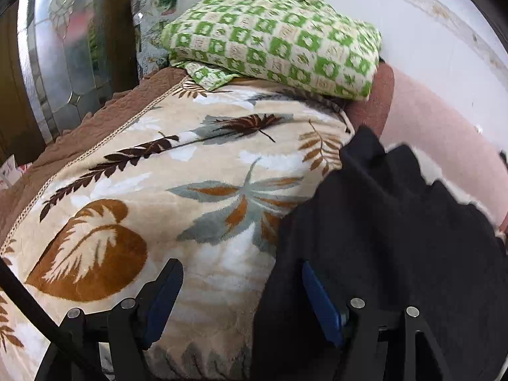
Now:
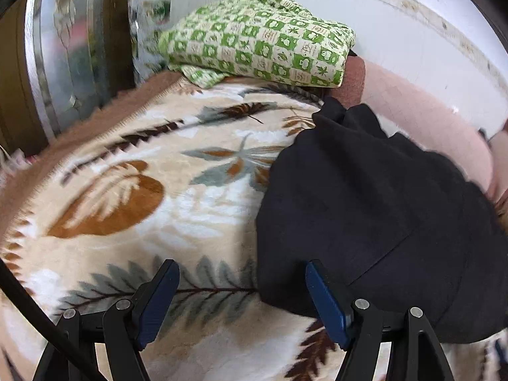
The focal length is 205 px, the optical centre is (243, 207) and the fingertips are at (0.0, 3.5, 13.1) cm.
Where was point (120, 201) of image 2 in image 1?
[95, 262]
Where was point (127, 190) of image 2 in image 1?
[102, 247]
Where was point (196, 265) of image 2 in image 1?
[182, 353]
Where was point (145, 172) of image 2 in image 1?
[123, 222]
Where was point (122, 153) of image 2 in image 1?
[105, 180]
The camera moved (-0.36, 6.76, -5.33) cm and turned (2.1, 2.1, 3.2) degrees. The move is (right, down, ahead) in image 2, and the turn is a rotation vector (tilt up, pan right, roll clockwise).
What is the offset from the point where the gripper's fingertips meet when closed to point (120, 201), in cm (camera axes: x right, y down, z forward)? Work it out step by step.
Match in image 1: (95, 262)
Lens distortion: too large to triangulate
Depth by eye ≈ 19.1 cm
Right of the camera ≈ -13.1 cm
Down from the camera ≈ -0.6 cm
Offset = (right, down, depth) − fingertips = (-13.1, -0.6, 19.1) − (0.0, 3.5, 13.1) = (-13.1, -4.1, 6.0) cm
Is that point where the fingertips would close? no
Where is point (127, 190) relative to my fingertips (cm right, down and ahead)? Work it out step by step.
Match in image 1: (102, 247)
Lens distortion: too large to triangulate
Depth by eye ≈ 20.0 cm
Right of the camera ≈ -12.7 cm
Down from the camera ≈ -1.9 cm
Offset = (right, down, depth) − fingertips = (-12.7, -1.9, 20.0) − (0.0, 3.5, 13.1) = (-12.7, -5.4, 6.9) cm
Is that point where the fingertips would close? no
